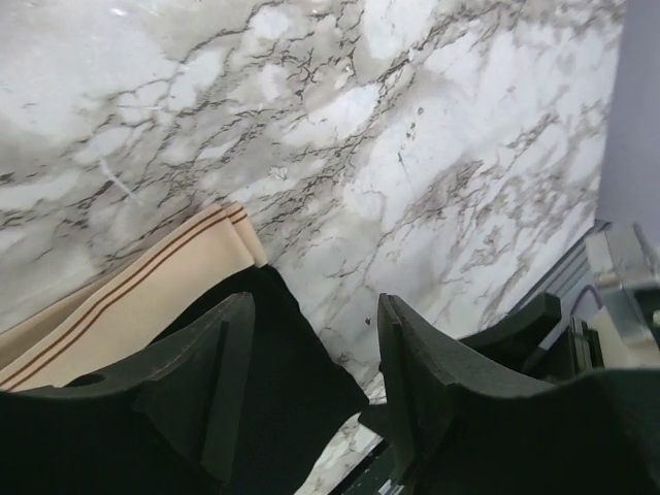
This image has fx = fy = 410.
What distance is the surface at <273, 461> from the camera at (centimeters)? Maybe 26.9 cm.
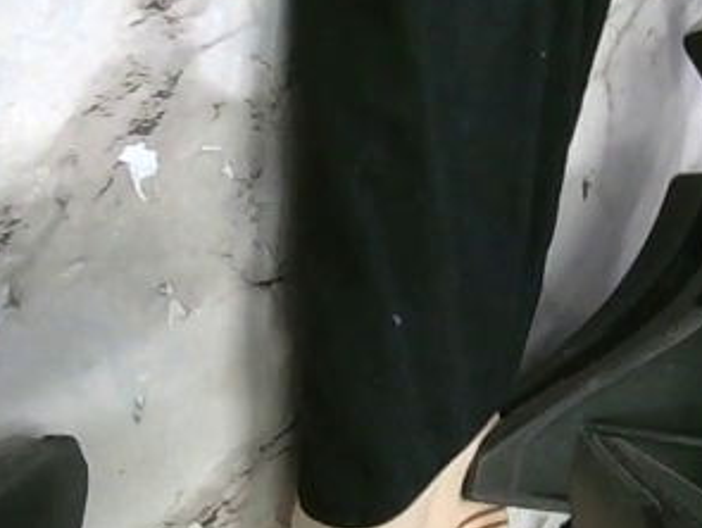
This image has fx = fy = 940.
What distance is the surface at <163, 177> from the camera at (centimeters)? Maybe 15.5 cm.
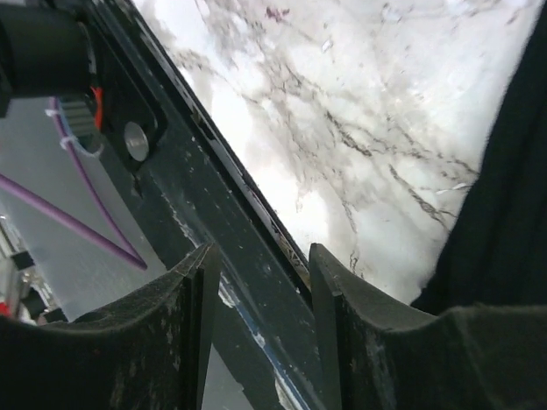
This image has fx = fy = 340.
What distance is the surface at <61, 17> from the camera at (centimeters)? Maybe 24.7 cm.
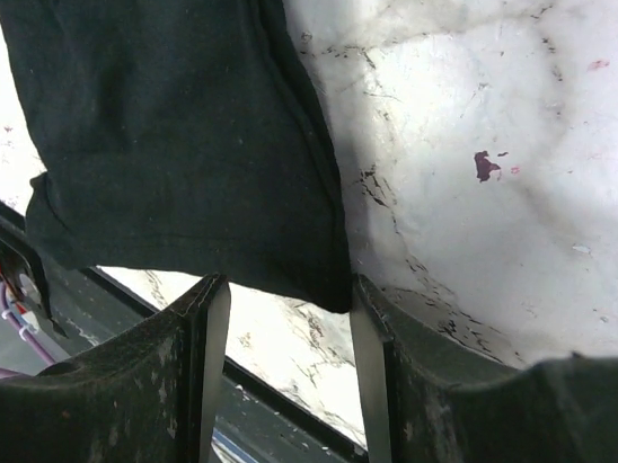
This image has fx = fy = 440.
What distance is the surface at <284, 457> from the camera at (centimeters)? Maybe 24.2 cm.
